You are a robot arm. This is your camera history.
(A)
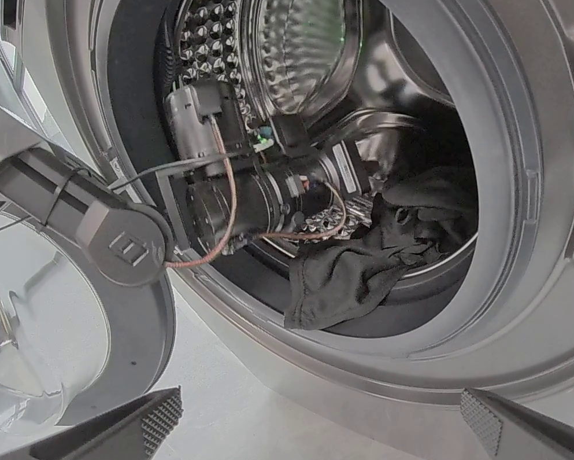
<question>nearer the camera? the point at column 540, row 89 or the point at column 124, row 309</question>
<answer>the point at column 540, row 89</answer>
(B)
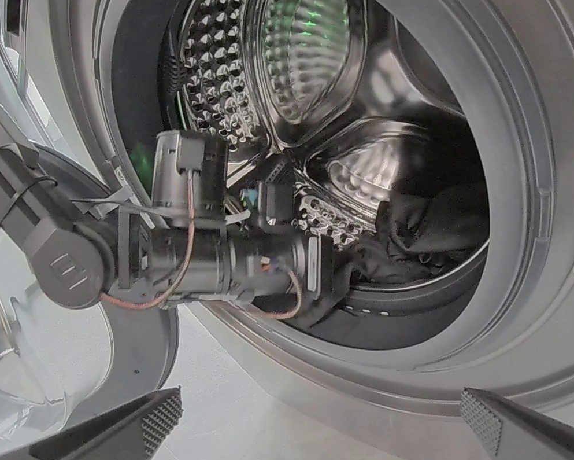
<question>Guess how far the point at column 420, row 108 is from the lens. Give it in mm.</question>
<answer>345 mm</answer>
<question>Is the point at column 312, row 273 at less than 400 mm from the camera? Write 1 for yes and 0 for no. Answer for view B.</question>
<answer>1</answer>
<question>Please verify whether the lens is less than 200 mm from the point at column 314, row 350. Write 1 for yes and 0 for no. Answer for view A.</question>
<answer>0</answer>
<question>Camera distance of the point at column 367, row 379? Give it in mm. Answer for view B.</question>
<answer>257 mm</answer>
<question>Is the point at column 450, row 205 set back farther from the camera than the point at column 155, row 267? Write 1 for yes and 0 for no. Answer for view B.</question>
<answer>1</answer>
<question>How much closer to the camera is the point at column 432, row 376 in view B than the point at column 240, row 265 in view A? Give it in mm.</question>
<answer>143 mm</answer>
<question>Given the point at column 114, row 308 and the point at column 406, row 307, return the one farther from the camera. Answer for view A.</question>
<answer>the point at column 114, row 308</answer>
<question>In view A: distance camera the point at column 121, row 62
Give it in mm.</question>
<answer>193 mm</answer>
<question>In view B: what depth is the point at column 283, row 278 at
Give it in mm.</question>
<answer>249 mm</answer>
